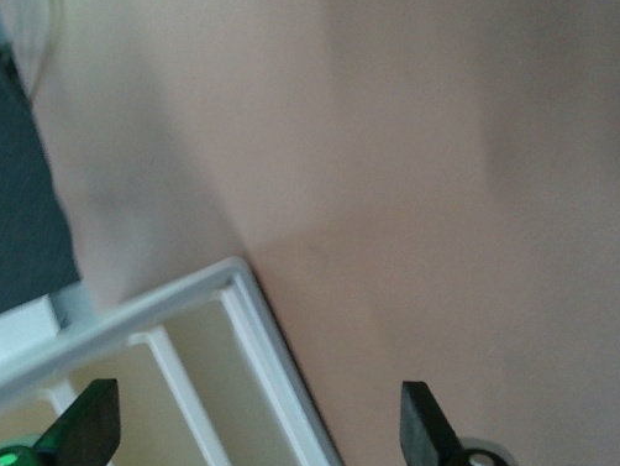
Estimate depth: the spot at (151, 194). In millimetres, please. 455mm
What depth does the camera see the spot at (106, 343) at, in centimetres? 29.9cm
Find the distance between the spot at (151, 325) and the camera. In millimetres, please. 322mm
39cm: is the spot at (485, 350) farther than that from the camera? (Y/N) N
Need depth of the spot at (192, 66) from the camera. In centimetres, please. 34.1cm
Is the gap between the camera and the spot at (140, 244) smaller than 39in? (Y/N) Y
